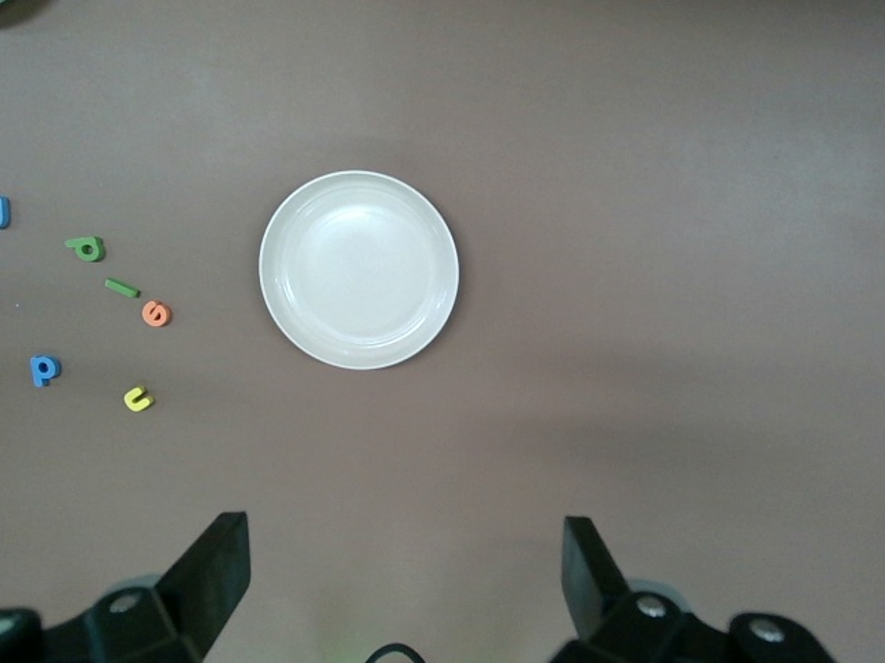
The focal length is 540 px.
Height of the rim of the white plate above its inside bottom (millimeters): 11 millimeters
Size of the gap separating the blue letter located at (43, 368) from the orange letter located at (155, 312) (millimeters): 113 millimeters
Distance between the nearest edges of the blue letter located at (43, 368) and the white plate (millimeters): 247 millimeters
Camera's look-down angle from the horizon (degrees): 78 degrees
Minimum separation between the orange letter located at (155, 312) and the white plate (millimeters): 108 millimeters
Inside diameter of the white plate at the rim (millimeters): 185 millimeters
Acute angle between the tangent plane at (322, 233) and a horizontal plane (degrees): 3 degrees
